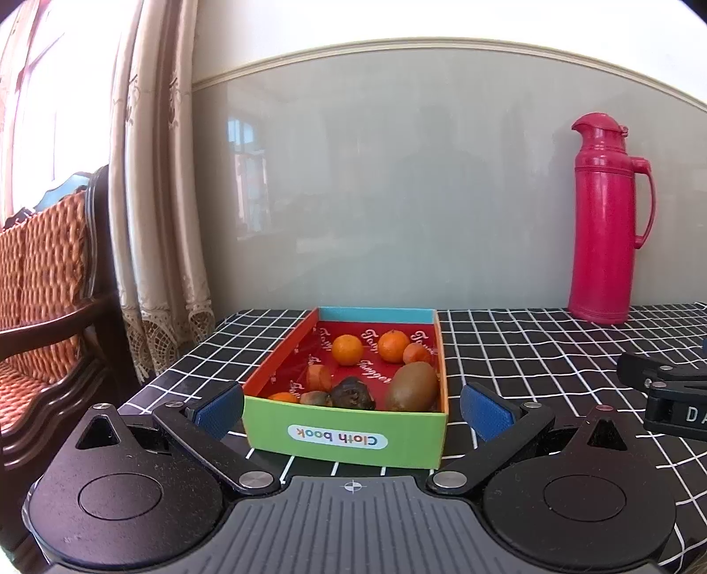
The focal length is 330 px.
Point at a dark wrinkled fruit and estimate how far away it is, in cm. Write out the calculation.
Location: (352, 392)
Endpoints: (331, 390), (369, 394)
Size in the image = √((369 - 331)² + (394 - 390)²) = 38 px
True size ≈ 3.7 cm
Depth = focal length · true size / size in the image = 330 · 3.7 / 38 = 32.1 cm
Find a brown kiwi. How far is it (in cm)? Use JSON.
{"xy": [412, 387], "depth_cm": 28.7}
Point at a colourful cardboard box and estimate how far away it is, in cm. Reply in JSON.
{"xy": [345, 436], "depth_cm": 23.8}
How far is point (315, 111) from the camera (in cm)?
58.3
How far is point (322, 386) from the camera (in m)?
0.344
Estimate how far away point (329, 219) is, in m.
0.641
